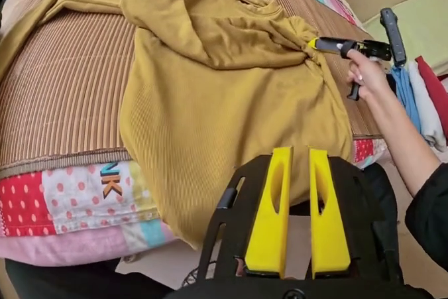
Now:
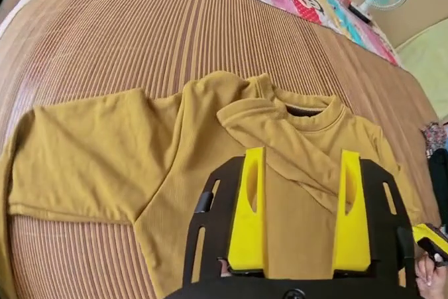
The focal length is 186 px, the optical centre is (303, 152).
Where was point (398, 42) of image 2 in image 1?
[365, 18]
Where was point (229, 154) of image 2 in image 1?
[207, 11]
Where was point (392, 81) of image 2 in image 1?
[346, 30]
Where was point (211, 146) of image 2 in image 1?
[197, 3]
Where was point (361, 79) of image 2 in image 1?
[314, 16]
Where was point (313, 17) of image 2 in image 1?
out of view
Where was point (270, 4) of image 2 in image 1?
out of view
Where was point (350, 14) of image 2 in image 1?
out of view
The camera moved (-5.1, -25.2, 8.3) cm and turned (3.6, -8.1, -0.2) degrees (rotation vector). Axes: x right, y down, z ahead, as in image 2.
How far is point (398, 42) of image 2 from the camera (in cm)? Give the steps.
Match in image 1: (365, 18)
Lens distortion: too large to triangulate
Depth ≈ 159.2 cm
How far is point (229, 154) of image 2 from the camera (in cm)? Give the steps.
Match in image 1: (207, 11)
Lens distortion: too large to triangulate
Depth ≈ 21.8 cm
